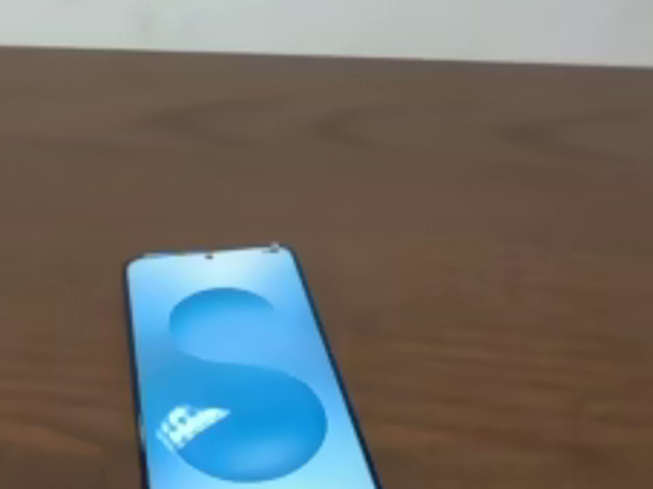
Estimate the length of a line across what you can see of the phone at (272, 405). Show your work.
True size ≈ 7.4 cm
Endpoints: (138, 418), (347, 398)
Size in the image = √((347 − 138)² + (418 − 398)²) = 210 px
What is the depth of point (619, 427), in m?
0.337
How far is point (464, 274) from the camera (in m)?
0.414
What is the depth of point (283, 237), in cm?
43.5
